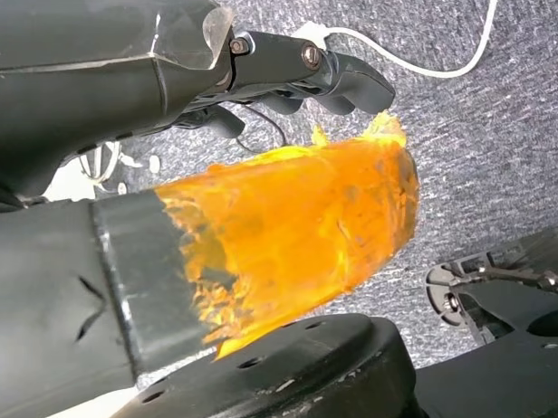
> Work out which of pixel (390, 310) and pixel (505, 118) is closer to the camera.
pixel (505, 118)
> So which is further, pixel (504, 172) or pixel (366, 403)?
pixel (504, 172)
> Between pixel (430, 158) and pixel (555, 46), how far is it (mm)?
188 millimeters
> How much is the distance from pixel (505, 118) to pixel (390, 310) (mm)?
314 millimeters
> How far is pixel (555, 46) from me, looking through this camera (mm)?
441 millimeters
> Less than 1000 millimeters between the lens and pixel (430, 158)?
yes
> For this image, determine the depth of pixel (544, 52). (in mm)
448 millimeters
